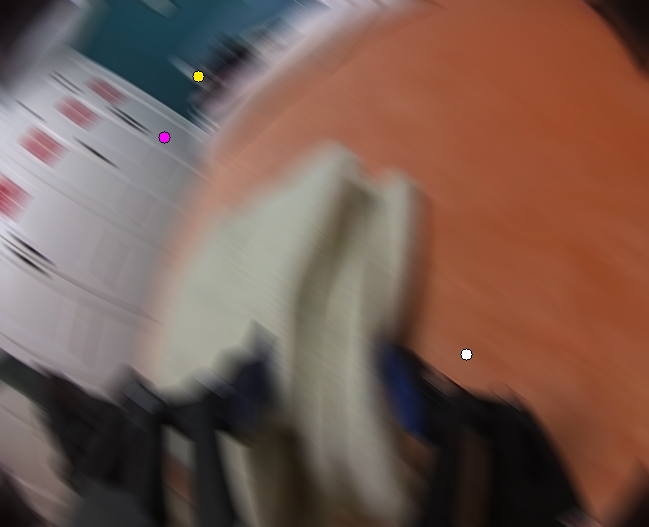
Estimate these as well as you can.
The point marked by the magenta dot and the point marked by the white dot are 213.9 centimeters apart.
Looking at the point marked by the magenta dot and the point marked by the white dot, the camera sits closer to the point marked by the white dot.
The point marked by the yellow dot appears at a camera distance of 119.1 centimeters.
